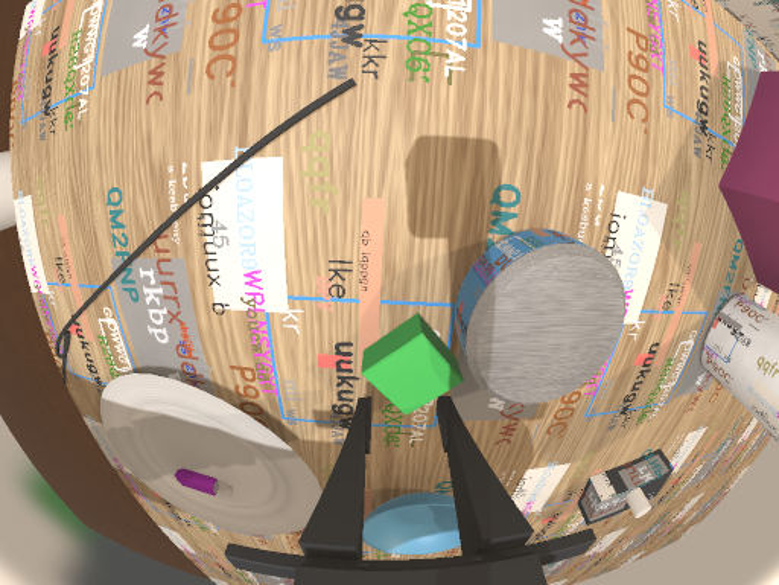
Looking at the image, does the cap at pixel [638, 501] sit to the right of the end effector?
Yes.
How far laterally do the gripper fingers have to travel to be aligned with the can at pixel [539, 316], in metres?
Right by 0.055 metres.
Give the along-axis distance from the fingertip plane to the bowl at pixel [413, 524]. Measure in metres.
0.020 metres.
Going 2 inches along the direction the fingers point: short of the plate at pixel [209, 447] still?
No.
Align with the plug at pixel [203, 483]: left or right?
Left.
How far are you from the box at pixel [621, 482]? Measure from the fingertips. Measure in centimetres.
24.5 centimetres.
